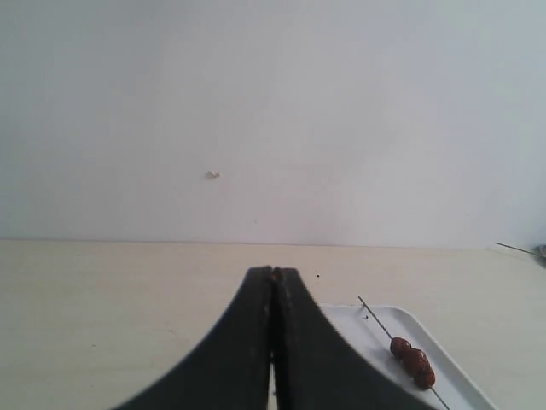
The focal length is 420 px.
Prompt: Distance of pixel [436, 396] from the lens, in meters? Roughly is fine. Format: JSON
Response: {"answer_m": 0.46}

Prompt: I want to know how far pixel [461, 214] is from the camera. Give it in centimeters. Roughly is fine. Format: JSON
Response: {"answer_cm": 88}

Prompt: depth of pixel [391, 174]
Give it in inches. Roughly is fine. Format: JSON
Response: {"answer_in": 31}

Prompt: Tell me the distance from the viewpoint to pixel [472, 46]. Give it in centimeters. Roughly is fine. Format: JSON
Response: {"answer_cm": 73}

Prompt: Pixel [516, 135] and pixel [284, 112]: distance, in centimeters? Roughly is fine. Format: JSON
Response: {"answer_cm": 49}

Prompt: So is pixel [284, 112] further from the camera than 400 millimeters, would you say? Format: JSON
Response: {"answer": true}

